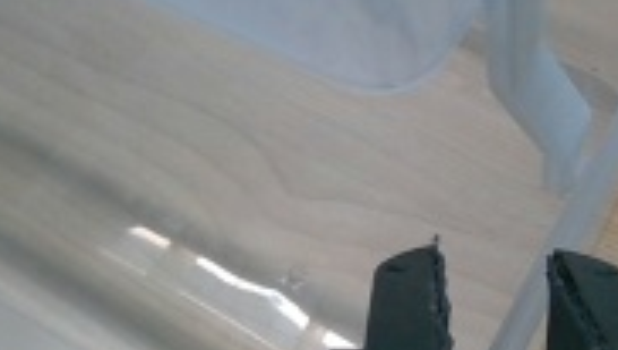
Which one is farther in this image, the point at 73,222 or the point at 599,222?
the point at 73,222

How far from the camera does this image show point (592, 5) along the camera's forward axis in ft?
0.836

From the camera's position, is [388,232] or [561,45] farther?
[561,45]

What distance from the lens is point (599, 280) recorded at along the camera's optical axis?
92 mm

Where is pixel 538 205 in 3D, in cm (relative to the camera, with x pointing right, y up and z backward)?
(7.0, -0.9, -21.8)

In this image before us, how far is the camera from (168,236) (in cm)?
24.0

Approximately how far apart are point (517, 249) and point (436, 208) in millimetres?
28

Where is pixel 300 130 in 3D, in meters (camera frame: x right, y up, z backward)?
(-0.002, 0.014, -0.251)

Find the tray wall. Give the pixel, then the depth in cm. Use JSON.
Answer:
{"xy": [595, 181], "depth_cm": 21.7}

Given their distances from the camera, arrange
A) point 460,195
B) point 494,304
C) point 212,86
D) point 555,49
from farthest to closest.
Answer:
point 212,86 > point 555,49 > point 460,195 > point 494,304

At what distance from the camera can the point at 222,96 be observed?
0.265 metres

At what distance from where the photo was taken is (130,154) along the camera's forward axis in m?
0.260

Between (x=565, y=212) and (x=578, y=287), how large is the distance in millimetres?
127

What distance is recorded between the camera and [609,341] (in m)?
0.077

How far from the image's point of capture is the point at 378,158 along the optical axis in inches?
9.40

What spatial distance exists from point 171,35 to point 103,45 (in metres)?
0.025

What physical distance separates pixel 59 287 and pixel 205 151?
0.062 m

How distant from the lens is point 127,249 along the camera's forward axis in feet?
0.790
